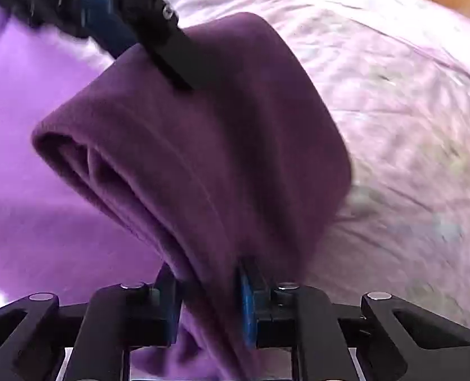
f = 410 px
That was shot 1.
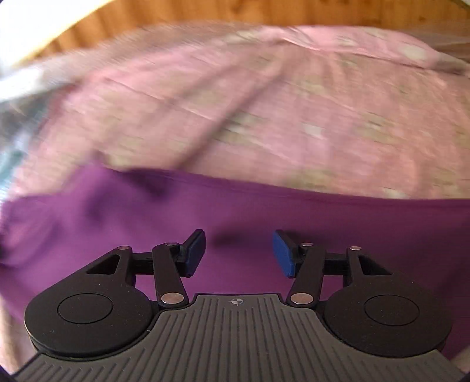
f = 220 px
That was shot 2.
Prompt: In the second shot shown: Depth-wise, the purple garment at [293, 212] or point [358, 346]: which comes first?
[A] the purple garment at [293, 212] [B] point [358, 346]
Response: B

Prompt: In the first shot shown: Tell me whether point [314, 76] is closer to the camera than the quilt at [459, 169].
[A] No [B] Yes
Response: A

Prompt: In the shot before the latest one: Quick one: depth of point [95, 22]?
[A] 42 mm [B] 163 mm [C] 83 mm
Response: B

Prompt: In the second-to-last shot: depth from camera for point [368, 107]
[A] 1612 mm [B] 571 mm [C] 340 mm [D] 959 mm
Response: C

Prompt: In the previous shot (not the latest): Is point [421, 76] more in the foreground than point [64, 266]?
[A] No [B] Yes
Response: A

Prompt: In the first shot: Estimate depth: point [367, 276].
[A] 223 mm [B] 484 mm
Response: A

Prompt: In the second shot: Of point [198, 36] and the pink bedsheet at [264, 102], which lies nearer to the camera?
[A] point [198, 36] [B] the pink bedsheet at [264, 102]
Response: B

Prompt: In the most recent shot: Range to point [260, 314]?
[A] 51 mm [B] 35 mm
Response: A

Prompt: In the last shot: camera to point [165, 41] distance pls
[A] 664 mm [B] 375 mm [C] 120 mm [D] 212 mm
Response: B

